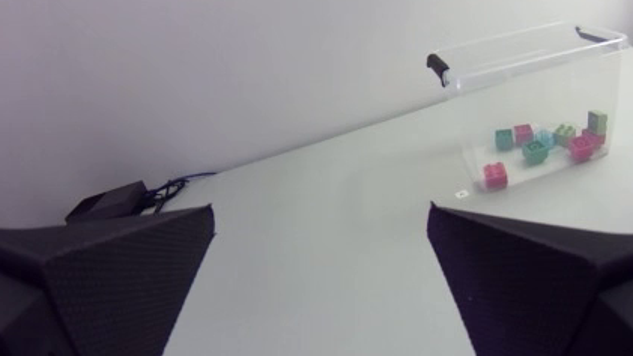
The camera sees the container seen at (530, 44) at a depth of 17.9 inches.
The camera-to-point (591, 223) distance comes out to 12.0 inches.
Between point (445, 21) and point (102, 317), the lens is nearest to point (102, 317).
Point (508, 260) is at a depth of 2.6 inches.
